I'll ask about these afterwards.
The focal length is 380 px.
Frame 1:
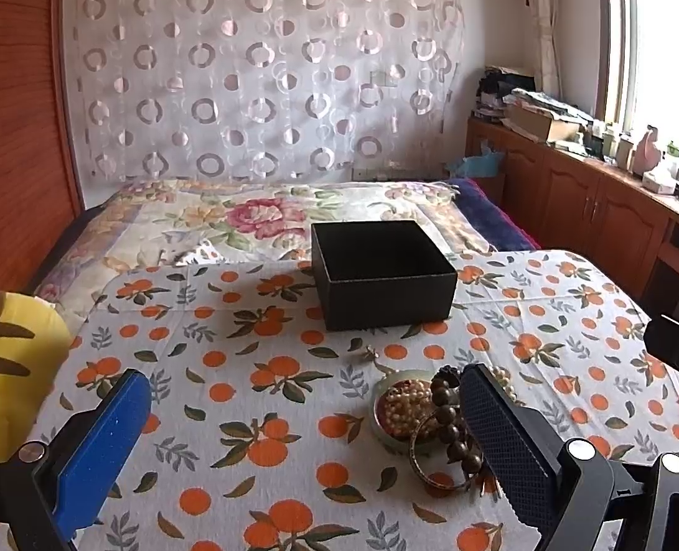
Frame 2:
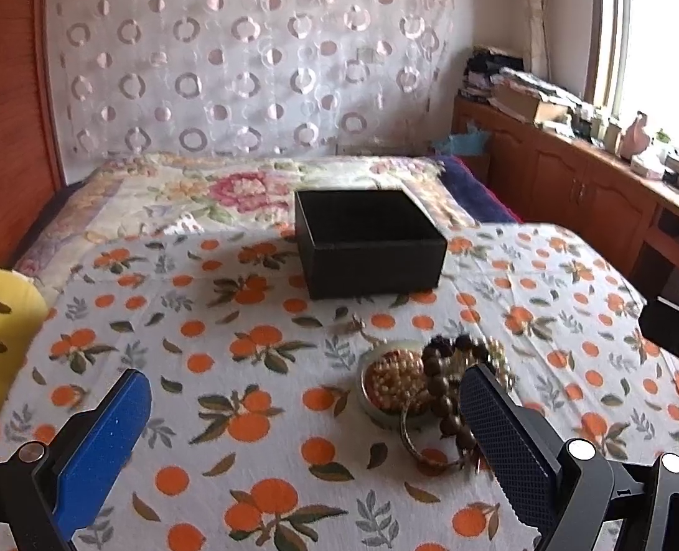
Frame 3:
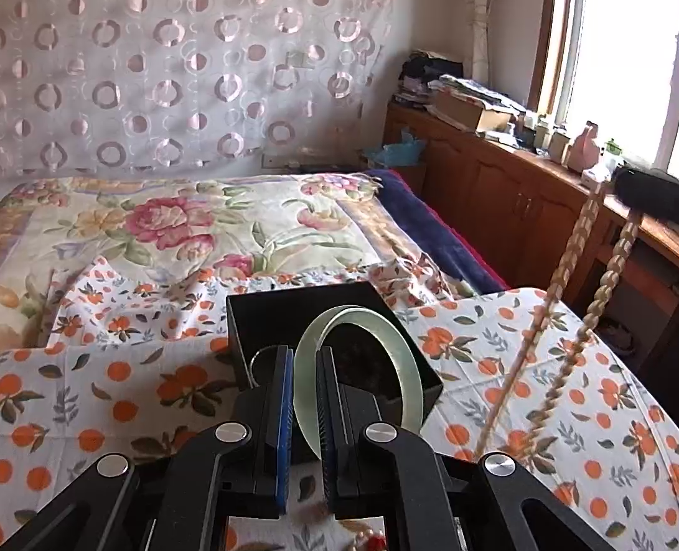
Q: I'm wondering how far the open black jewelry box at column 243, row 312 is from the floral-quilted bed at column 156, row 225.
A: 828 mm
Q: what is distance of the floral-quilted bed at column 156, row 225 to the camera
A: 989 mm
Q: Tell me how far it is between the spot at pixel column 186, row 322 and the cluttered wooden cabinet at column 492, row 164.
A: 1443 mm
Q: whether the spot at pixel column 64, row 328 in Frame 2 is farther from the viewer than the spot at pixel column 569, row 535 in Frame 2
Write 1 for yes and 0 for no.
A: 1
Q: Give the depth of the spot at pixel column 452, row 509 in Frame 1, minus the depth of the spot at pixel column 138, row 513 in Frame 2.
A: 39 mm
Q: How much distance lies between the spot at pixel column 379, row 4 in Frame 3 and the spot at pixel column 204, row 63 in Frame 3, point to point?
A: 1045 mm
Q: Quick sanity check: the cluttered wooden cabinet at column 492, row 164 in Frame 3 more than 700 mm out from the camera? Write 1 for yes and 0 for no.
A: 1
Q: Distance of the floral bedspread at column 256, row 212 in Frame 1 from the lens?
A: 1271 mm
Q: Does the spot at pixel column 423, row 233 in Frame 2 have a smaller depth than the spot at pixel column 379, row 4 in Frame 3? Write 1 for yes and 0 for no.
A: 1
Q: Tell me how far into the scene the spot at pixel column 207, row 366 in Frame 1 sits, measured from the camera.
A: 314 mm
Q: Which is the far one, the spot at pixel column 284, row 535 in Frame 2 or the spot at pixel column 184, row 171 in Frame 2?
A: The spot at pixel column 184, row 171 in Frame 2
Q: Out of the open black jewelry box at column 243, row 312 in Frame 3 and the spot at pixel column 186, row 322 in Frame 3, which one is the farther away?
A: The spot at pixel column 186, row 322 in Frame 3
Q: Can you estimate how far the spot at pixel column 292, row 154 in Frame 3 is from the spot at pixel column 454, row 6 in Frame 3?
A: 1420 mm
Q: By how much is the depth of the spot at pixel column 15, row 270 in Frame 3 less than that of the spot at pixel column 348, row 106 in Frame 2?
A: 1448 mm
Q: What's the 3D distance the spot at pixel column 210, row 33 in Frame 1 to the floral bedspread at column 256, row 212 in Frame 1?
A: 1235 mm
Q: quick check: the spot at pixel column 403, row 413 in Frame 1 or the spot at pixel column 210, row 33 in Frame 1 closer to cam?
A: The spot at pixel column 403, row 413 in Frame 1
